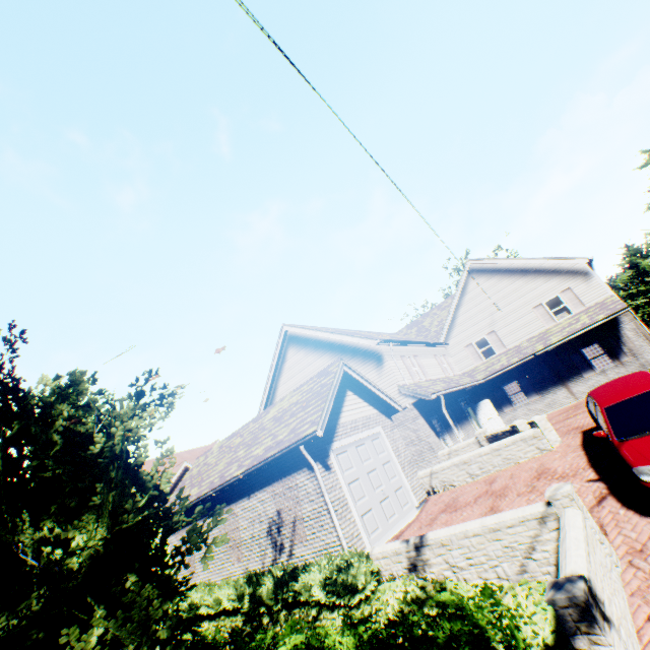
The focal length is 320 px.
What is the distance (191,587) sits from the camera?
3.42 metres

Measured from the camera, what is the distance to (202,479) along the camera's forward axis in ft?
46.6

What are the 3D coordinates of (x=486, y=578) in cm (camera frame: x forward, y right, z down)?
(664, 331, 518)

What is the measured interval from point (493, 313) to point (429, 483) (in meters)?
14.7

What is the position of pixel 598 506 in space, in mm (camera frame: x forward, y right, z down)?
(7023, 5915, 3918)

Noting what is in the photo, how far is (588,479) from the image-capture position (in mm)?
7996

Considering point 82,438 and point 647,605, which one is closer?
point 82,438

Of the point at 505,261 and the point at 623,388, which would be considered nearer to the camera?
the point at 623,388

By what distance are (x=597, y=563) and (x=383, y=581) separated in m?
4.94

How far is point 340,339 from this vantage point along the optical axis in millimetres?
18594

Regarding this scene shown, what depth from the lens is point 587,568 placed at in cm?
445

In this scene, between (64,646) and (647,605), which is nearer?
(64,646)

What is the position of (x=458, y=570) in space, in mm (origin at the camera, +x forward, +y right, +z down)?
(6988, 2872, 5274)

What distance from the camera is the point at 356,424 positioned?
11.9 m

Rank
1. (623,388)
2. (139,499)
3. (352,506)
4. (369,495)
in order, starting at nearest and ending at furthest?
1. (139,499)
2. (623,388)
3. (352,506)
4. (369,495)

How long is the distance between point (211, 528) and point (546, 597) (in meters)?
4.32

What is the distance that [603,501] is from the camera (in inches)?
279

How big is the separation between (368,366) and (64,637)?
15578 millimetres

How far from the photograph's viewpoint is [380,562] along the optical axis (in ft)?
26.7

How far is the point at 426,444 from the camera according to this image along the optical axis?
49.8 ft

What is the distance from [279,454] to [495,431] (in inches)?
345

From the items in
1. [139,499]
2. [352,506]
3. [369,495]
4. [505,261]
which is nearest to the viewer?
[139,499]

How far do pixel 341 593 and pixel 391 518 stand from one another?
132 inches
